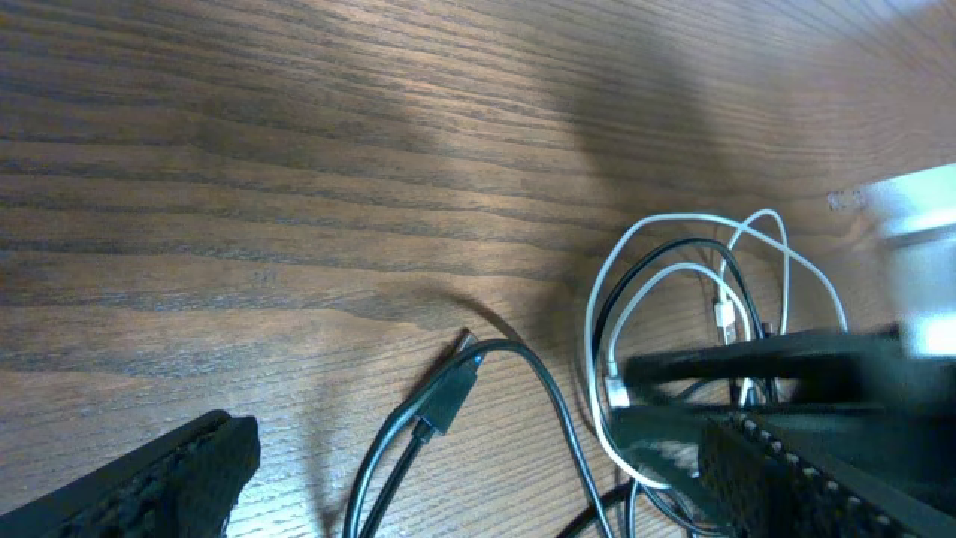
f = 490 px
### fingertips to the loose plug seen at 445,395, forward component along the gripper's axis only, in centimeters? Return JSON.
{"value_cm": 7.7}

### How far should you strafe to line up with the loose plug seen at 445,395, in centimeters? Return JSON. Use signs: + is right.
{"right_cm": -1.3}

